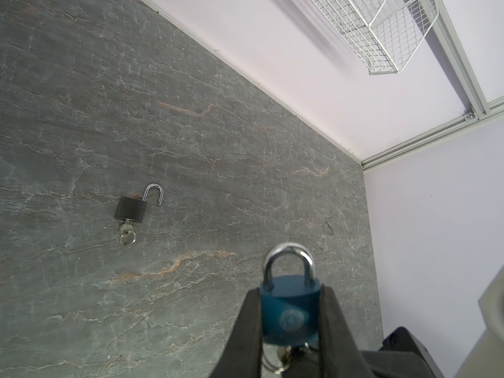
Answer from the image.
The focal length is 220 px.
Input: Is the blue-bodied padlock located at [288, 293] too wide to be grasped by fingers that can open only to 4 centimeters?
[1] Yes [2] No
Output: [2] No
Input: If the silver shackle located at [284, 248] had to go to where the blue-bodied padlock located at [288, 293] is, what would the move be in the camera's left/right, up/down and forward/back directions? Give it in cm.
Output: Right by 0.2 centimeters, down by 1.6 centimeters and forward by 0.0 centimeters
